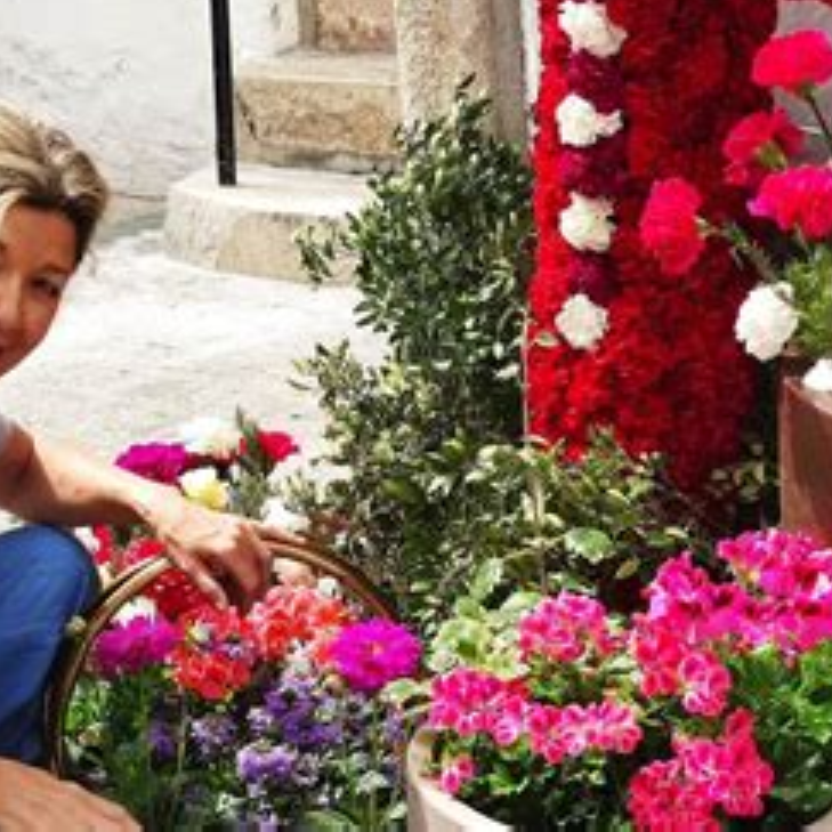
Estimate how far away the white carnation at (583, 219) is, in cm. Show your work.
Edge pixels: (584, 195), (584, 251)
Physical span ≈ 7.5 cm
Span in the image = 251 − 195 = 56 px
Focal length ≈ 2220 px
Distance from the camera = focal length × physical span ÷ span in the image = 2220 × 7.5 ÷ 56 = 297.3 cm
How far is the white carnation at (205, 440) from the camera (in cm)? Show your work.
Edge pixels: (178, 430), (240, 442)
Physical span ≈ 9.5 cm
Span in the image = √((240 − 178)² + (442 − 430)²) = 63 px
Distance from the camera = focal length × physical span ÷ span in the image = 2220 × 9.5 ÷ 63 = 334.8 cm
